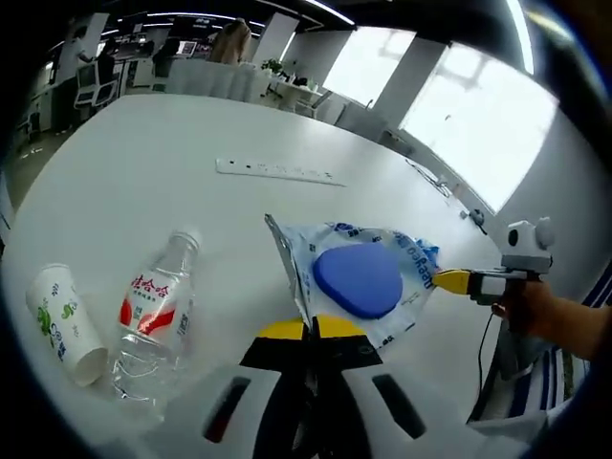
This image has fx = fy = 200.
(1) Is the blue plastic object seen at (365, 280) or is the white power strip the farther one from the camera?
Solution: the white power strip
